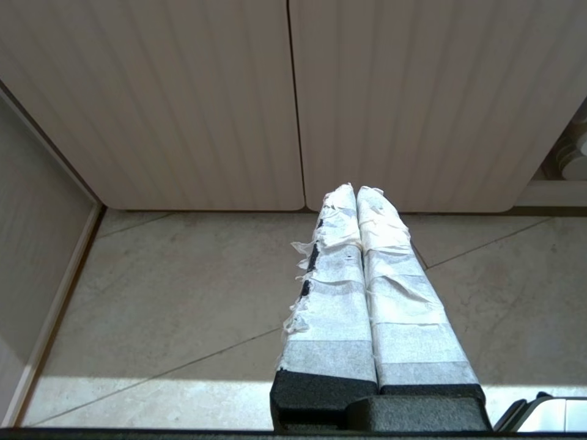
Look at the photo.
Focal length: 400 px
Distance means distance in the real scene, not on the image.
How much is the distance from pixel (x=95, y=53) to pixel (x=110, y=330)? ~0.514 m
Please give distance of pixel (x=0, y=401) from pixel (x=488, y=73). ~0.936 m
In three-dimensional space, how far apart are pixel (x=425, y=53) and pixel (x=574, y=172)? ~0.505 m
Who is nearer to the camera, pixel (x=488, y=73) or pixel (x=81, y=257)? pixel (x=488, y=73)
